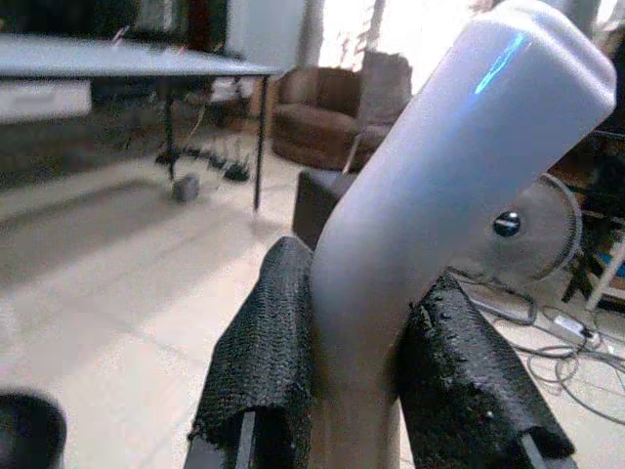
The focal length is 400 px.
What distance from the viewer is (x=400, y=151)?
63 millimetres

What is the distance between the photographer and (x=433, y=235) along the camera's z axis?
68mm

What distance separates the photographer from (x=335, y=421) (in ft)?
0.251

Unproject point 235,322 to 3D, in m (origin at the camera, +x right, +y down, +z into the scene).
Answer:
(-0.013, 0.015, 0.064)

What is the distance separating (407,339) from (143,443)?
87.5cm

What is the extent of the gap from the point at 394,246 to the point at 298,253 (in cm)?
2.1

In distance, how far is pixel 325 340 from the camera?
0.246 ft

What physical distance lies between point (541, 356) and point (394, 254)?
1290mm

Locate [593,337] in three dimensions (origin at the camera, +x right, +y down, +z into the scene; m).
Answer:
(0.852, 0.321, 1.199)

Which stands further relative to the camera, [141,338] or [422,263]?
[141,338]

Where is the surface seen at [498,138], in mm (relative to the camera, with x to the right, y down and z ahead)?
(29, -15, 63)

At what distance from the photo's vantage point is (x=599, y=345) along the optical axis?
120.2cm

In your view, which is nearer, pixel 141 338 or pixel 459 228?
pixel 459 228

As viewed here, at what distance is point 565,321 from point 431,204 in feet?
4.727

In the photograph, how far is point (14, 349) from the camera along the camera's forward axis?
90.2 centimetres

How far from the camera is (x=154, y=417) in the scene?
2.668 ft

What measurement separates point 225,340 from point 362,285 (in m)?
0.025

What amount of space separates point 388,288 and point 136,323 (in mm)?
1085

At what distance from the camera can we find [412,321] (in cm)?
6.9

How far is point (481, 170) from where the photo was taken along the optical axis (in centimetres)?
6.5
